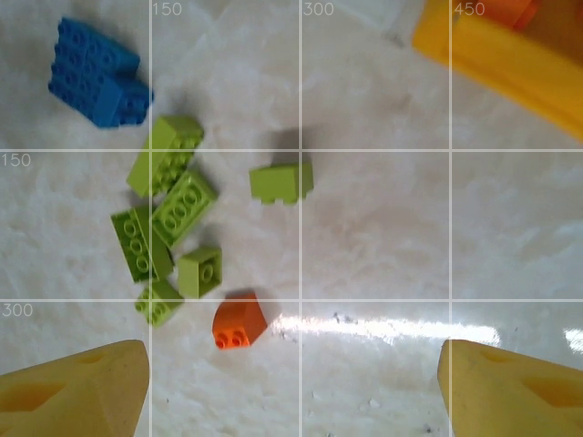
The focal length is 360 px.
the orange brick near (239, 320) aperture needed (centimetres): 4.1
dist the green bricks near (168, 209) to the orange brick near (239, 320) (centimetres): 10.8
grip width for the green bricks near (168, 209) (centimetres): 3.2
